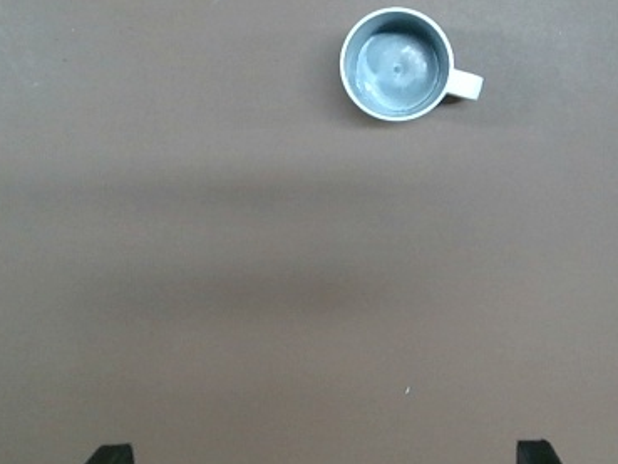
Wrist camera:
From where the camera stands, is the cup seen at (401, 67) or the spot at (138, 312) closer?
Answer: The cup seen at (401, 67).
How far into the scene is the spot at (315, 270), counting from the camera?
Answer: 609 mm.
Please verify whether the lens is less than 1000 mm from the spot at (535, 371). Return a boolean.
Answer: True
I'm checking: the spot at (593, 258) further than 900 mm from the camera? Return a boolean.
Answer: False
At what distance from the camera does the spot at (320, 25) appear?
Answer: 561 mm.
Next, the distance between the cup seen at (401, 67) and the spot at (138, 312).
Answer: 340 mm.
Checking: how far is the spot at (535, 371) from the spot at (386, 263)?
Answer: 175 mm.
